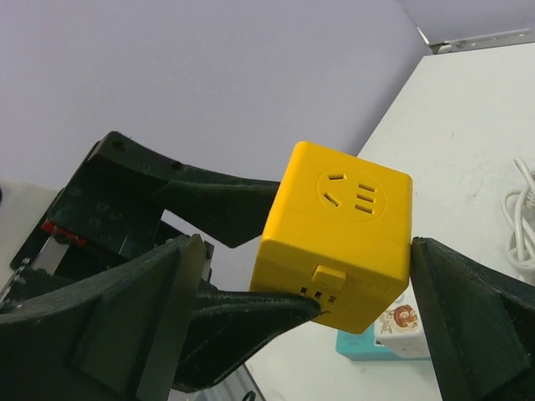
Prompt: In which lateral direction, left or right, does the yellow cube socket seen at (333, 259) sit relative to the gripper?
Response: Right.

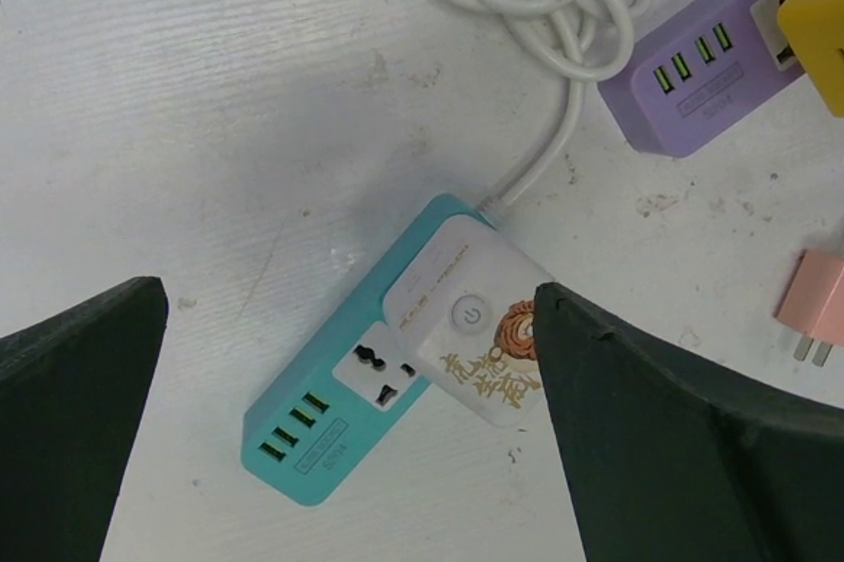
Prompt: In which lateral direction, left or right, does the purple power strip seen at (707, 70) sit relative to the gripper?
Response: Right.

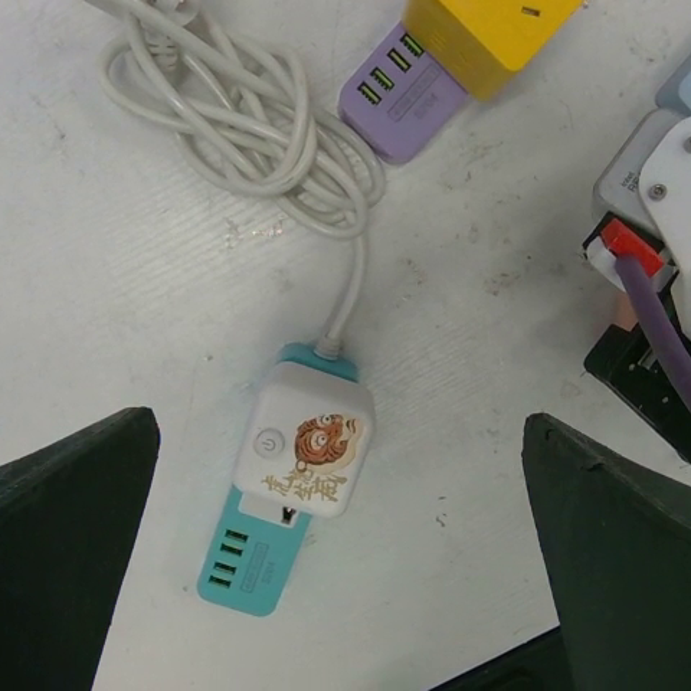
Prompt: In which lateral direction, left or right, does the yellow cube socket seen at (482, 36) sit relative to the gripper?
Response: Right.

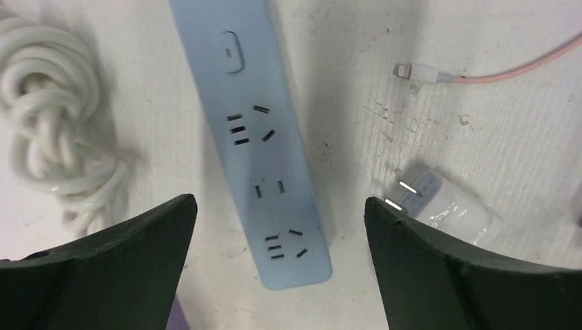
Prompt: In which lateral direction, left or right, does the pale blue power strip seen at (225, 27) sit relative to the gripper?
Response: Left.

